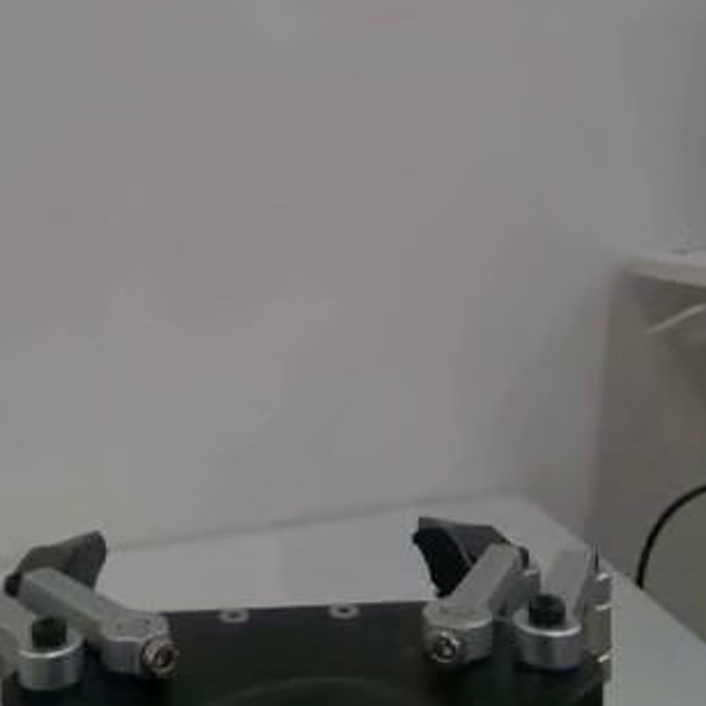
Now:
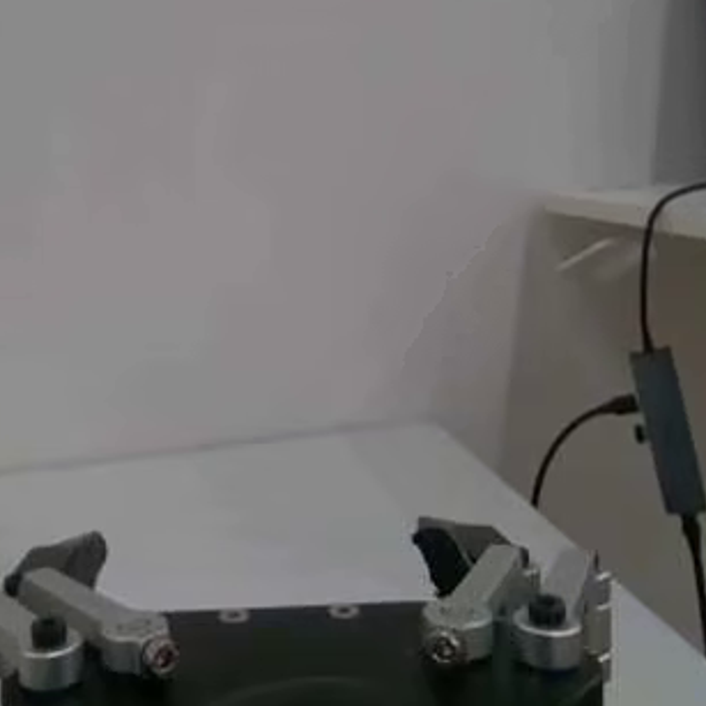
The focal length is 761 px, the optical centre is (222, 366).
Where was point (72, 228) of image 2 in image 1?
[148, 311]
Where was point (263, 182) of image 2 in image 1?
[338, 258]
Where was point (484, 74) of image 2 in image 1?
[560, 141]
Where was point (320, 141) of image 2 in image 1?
[395, 215]
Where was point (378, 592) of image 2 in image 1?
hidden
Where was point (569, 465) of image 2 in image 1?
[669, 538]
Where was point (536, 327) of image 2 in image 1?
[627, 394]
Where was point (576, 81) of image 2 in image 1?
[656, 143]
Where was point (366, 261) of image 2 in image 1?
[446, 332]
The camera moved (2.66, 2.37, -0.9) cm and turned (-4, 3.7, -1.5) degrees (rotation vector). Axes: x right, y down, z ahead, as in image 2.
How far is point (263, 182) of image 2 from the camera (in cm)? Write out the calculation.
Match in image 1: (338, 258)
Lens distortion: small
Corrected for the turn = (338, 258) rotated by (4, -3.7, 1.5) degrees = (293, 207)
Shift in x = 293 − 263 = 30 px
Pixels from centre = 293 − 222 = 71 px
Depth = (focal length × move right − pixels from centre × move ahead) / shift = (761 × 2.66 − 71 × (-0.9)) / 30 = (2024.26 − (-63.9)) / 30 = 2088.16 / 30 = 69.6 cm
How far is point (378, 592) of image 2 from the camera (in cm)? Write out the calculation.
Match in image 1: hidden, so can't triangulate
Depth by eye ≈ 49.5 cm
